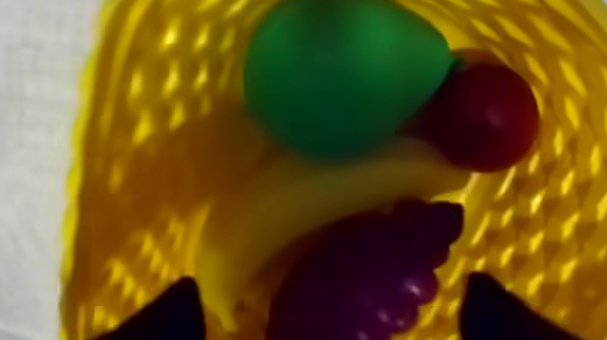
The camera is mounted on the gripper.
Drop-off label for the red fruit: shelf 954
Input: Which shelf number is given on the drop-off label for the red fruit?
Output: Shelf 954
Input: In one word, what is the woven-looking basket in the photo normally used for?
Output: Storage
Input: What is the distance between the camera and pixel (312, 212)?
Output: 181 mm
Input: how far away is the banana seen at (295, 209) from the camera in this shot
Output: 182 mm
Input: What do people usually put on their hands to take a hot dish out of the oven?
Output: Oven gloves
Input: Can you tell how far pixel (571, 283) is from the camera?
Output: 155 mm
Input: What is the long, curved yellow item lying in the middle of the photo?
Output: A toy banana
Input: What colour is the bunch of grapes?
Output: The bunch of grapes is purple.
